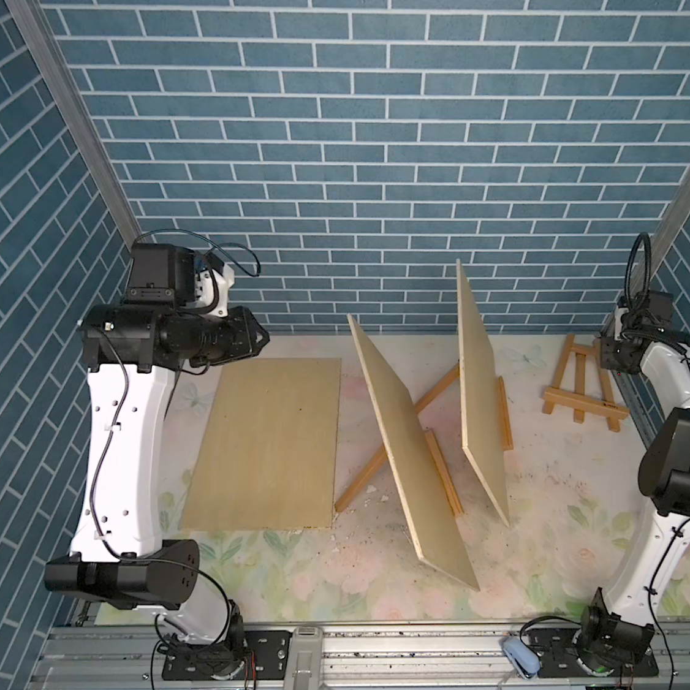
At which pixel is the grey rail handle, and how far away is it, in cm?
(304, 671), 72.1 cm
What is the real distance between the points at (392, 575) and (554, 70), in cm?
94.4
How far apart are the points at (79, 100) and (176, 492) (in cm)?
75.7
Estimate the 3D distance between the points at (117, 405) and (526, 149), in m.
0.853
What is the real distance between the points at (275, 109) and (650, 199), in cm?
80.3
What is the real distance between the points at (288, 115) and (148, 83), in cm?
24.5
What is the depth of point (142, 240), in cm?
102.9
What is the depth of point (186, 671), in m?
0.734
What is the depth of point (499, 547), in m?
0.875
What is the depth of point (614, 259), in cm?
109.6
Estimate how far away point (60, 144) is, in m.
0.810
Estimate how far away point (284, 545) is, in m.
0.875
